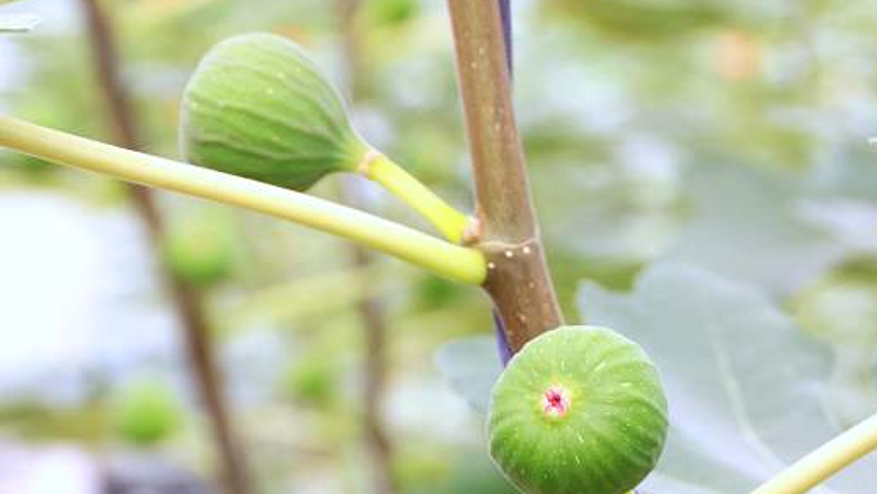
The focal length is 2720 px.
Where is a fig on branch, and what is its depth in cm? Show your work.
Pixel: (268, 114)
Opposite edges: (189, 80), (366, 159)
Apparent size = √((366 − 189)² + (159 − 80)²) = 194 px
Actual size ≈ 3.6 cm
Distance from the camera = focal length × actual size ÷ apparent size = 2720 × 3.6 ÷ 194 = 50.5 cm
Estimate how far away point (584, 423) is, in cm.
44.7
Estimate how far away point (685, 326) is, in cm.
60.8
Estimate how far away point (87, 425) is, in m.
1.331
